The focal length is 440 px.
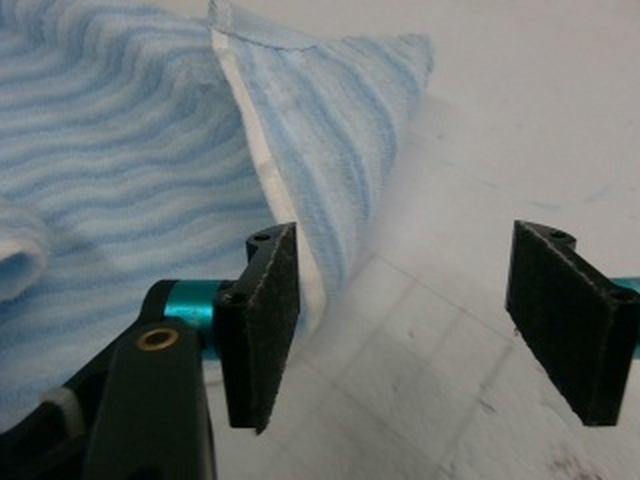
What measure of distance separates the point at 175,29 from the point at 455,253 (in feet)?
0.553

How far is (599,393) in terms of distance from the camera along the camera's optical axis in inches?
2.69

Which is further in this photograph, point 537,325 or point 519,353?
point 519,353

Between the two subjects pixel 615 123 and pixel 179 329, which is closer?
pixel 179 329

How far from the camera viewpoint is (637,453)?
121 millimetres

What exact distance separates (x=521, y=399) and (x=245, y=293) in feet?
0.344

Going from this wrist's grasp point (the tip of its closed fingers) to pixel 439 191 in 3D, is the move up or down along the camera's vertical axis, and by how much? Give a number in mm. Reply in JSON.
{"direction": "up", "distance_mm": 27}

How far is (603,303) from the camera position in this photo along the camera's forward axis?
6.6cm

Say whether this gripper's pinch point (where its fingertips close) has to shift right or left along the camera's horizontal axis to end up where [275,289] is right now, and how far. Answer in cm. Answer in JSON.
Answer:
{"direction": "left", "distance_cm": 2.7}

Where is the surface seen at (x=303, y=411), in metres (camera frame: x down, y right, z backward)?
(0.053, -0.005, -0.135)

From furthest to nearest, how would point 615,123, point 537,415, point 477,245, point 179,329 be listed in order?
1. point 615,123
2. point 477,245
3. point 537,415
4. point 179,329

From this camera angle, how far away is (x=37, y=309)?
14.4 centimetres

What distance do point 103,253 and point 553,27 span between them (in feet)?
0.885

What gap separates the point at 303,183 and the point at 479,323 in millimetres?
77

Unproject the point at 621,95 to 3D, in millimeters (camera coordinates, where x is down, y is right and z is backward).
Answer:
(-76, 157, -211)

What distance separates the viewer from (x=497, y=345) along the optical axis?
0.468ft

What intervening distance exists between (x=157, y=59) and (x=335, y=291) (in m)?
0.146

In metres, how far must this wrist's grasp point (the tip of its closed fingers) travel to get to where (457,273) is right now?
0.058

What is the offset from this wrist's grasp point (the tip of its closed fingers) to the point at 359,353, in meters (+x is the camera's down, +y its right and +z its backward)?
(0.031, -0.006, -0.033)

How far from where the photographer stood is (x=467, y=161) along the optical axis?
0.191 m

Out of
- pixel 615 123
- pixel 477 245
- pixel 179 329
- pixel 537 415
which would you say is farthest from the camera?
pixel 615 123

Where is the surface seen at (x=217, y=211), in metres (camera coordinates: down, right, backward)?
(-0.011, -0.040, -0.176)

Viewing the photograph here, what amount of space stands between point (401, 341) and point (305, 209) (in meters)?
0.056

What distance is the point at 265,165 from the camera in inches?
5.40

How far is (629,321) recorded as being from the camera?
2.54 inches

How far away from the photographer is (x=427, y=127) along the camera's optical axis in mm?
204

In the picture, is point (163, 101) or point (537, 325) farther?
point (163, 101)
